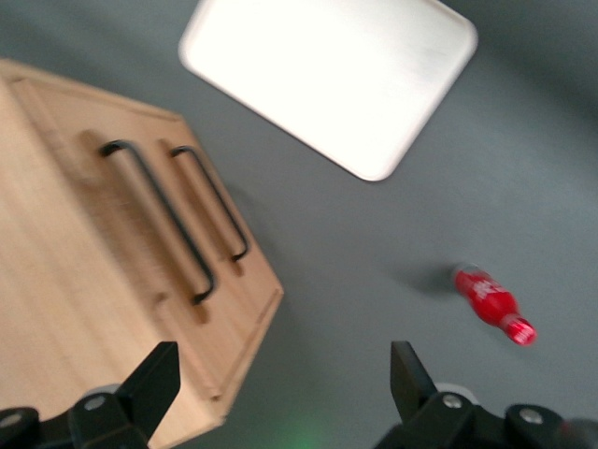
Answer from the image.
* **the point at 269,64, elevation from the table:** 0.00 metres
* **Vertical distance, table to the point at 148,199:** 0.26 metres
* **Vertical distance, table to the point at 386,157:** 0.00 metres
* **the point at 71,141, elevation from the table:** 0.31 metres
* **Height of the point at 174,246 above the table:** 0.27 metres
